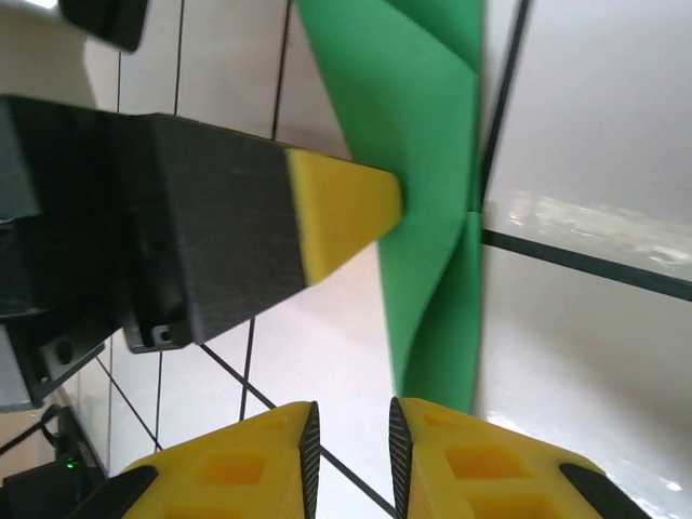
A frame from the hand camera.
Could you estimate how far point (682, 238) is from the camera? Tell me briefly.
3.4 in, roughly.

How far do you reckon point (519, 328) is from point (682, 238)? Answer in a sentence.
That's roughly 1.6 in.

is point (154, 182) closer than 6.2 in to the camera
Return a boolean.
True

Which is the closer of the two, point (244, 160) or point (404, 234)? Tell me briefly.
Point (244, 160), I think.

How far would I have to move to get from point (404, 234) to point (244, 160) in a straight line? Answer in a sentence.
My estimate is 2.2 in.

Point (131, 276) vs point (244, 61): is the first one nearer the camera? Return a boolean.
True

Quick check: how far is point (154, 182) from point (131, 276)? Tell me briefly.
1.0 in

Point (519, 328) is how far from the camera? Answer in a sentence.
The camera is 4.4 in from point (519, 328).

